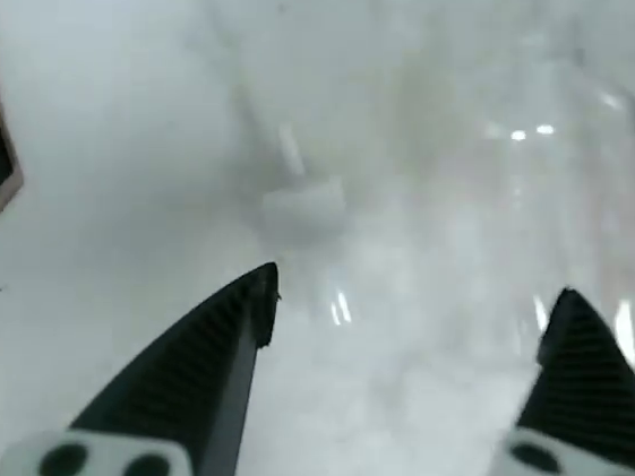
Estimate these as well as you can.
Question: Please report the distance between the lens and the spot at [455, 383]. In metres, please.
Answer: It's 0.178 m away.

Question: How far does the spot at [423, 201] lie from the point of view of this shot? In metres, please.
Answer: 0.173 m, roughly.

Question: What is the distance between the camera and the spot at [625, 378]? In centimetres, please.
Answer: Maybe 9.4 cm.

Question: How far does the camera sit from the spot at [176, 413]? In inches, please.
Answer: The camera is 3.5 in from the spot at [176, 413].

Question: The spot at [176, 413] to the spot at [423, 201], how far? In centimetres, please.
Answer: Around 11.2 cm, point to point.

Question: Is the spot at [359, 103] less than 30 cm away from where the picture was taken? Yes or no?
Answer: yes

